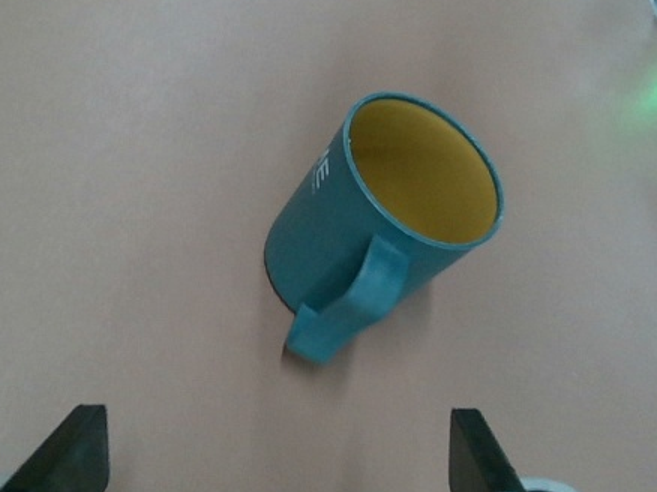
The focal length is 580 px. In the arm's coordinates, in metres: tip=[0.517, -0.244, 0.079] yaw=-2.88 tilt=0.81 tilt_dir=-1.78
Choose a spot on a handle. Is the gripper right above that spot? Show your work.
Handle: at (320, 332)
Where the gripper would land: (197, 473)
Offset right in the picture ≈ 0.037 m
Offset up in the picture ≈ 0.051 m
Picture right, in the arm's axes = (cos(yaw), sin(yaw)) = (cos(-2.88), sin(-2.88)) = (-0.966, -0.259)
Picture up, in the arm's axes = (-sin(yaw), cos(yaw)) = (0.259, -0.966)
Move = offset right * picture right + offset up * picture up = 0.037 * (-0.966, -0.259) + 0.051 * (0.259, -0.966) = (-0.023, -0.059) m
New position = tip + move = (0.517, -0.244) + (-0.023, -0.059) = (0.494, -0.303) m
Length of the move = sqrt((-0.023)^2 + (-0.059)^2) = 0.063 m
Lined up (within 0.02 m)? 0.063 >= 0.02, so no
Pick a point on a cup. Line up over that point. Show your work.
Cup: at (399, 197)
Where the gripper would land: (197, 473)
Offset right in the picture ≈ 0.083 m
Offset up in the picture ≈ 0.132 m
Picture right, in the arm's axes = (cos(yaw), sin(yaw)) = (cos(-2.88), sin(-2.88)) = (-0.966, -0.259)
Picture up, in the arm's axes = (-sin(yaw), cos(yaw)) = (0.259, -0.966)
Move = offset right * picture right + offset up * picture up = 0.083 * (-0.966, -0.259) + 0.132 * (0.259, -0.966) = (-0.046, -0.149) m
New position = tip + move = (0.517, -0.244) + (-0.046, -0.149) = (0.471, -0.393) m
Length of the move = sqrt((-0.046)^2 + (-0.149)^2) = 0.156 m
Lined up to begin with (within 0.02 m)? 0.156 >= 0.02, so no
